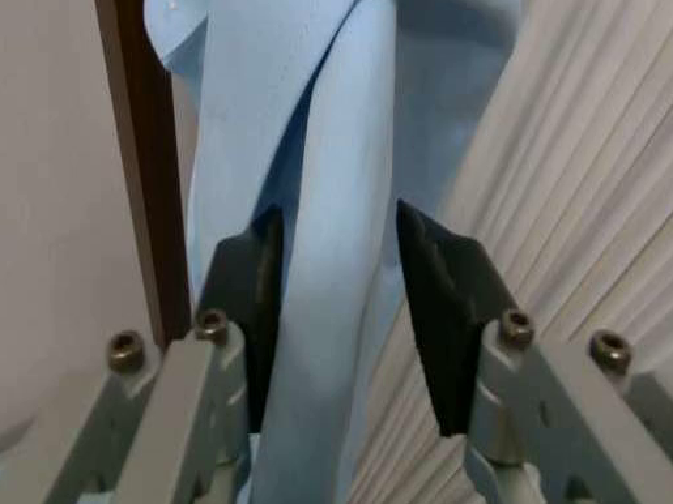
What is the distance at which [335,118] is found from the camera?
104 mm

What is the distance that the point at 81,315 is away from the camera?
1.732 feet

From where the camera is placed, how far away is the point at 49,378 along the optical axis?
0.55 m

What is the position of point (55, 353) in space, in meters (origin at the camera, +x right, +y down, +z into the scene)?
(-0.368, 0.100, 0.532)

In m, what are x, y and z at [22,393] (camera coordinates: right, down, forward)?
(-0.413, 0.140, 0.531)

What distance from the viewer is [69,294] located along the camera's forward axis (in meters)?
0.50

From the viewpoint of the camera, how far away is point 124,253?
520 millimetres

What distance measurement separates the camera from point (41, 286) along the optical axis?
470 millimetres

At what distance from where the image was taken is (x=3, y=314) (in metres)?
0.46

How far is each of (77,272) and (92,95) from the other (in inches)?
6.95

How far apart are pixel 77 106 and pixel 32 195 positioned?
0.09 meters

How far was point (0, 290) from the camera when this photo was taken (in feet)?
1.45

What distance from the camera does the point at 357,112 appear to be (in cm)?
10.4

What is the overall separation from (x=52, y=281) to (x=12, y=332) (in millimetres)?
69

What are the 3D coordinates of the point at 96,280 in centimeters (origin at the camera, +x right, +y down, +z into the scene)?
(-30.2, 2.7, 51.4)
